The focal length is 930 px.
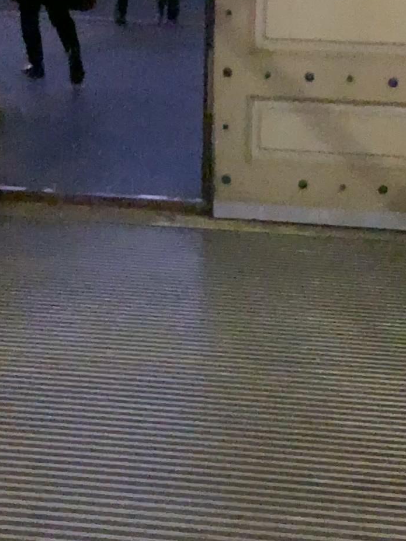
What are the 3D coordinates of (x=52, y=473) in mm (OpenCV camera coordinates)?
(-409, 555, 2627)

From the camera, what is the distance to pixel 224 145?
4.32m

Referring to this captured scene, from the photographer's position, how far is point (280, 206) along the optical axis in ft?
14.4

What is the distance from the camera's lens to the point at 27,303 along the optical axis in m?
3.61

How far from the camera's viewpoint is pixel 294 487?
2573 millimetres

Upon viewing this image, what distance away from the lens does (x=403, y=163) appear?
13.8 ft

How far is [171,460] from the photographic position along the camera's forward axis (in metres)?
2.69

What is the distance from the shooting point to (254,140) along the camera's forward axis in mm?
4282

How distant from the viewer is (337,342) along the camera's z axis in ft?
10.9

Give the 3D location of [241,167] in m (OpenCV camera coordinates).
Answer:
(0.18, -0.48, 4.34)

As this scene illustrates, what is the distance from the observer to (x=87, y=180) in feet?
15.4

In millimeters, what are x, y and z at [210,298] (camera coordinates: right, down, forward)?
(31, 109, 3653)
